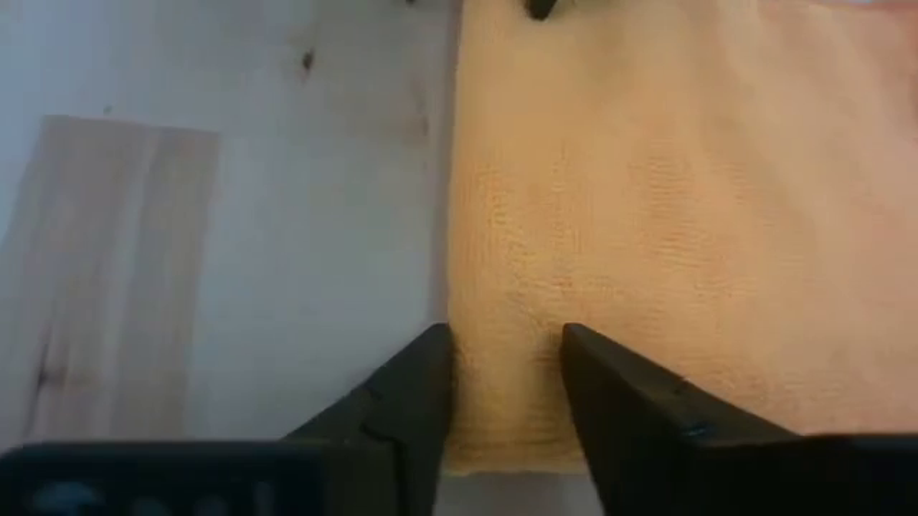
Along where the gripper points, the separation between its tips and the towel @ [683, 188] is 3 centimeters.
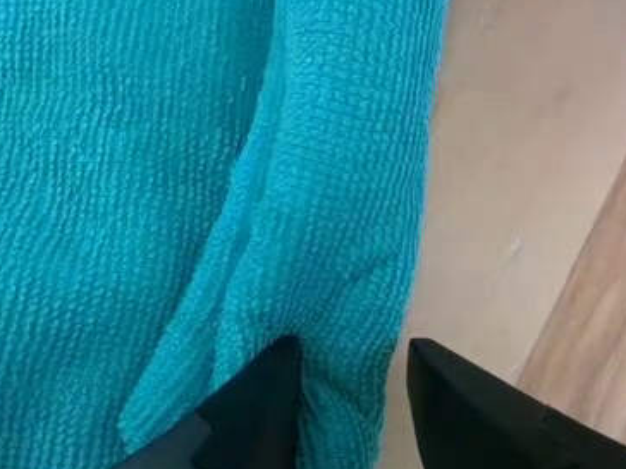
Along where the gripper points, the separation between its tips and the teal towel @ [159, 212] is 1 centimeter.
